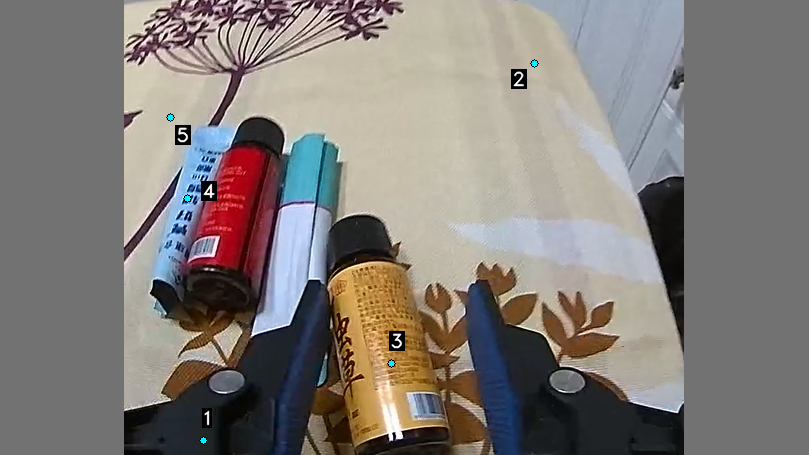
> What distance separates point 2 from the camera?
222 mm
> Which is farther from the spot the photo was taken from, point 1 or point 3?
Point 3
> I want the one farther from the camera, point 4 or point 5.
Point 5
